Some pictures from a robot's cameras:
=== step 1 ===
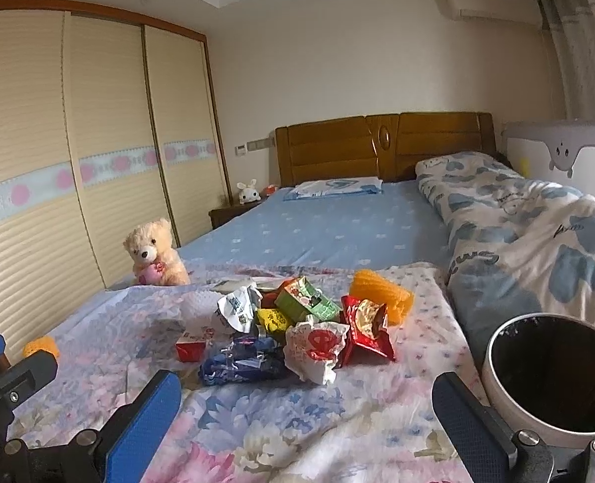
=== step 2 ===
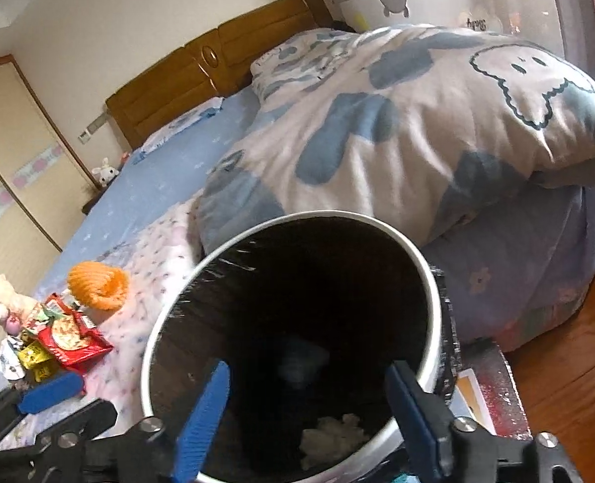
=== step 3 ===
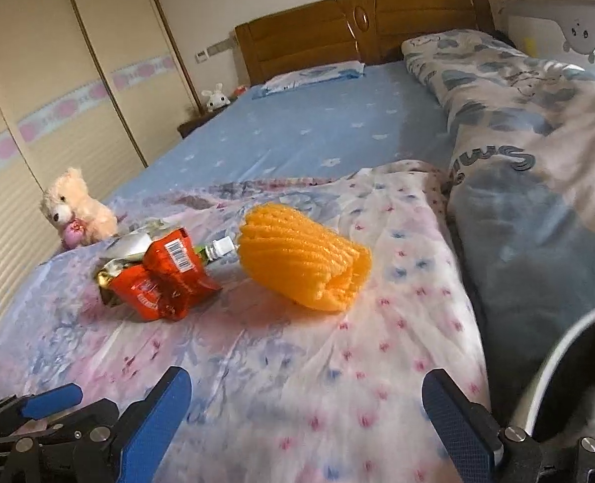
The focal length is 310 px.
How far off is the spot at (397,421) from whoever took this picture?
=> 12.5 cm
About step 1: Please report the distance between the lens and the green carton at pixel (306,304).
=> 36.6 cm
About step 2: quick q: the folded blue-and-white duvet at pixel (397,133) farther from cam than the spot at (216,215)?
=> Nope
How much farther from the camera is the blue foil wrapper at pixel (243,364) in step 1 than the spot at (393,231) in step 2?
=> 11.4 cm
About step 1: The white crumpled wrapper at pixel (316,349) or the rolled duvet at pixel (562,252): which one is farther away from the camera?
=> The rolled duvet
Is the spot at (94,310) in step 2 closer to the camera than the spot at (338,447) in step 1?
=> Nope
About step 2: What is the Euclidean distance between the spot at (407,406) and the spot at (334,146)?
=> 25.3 cm
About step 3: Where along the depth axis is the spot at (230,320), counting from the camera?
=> 22.1 cm
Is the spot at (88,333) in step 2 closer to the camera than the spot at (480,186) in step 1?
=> Yep
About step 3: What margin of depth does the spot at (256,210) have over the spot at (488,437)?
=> 14.2 cm
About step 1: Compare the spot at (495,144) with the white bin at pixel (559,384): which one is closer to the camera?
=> The white bin at pixel (559,384)
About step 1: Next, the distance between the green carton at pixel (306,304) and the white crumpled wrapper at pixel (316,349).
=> 8.1 cm
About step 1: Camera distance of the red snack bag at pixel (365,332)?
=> 32.2 cm
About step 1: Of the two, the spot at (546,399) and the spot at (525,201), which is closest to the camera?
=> The spot at (546,399)
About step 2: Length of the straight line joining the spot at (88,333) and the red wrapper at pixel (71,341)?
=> 2.2 cm
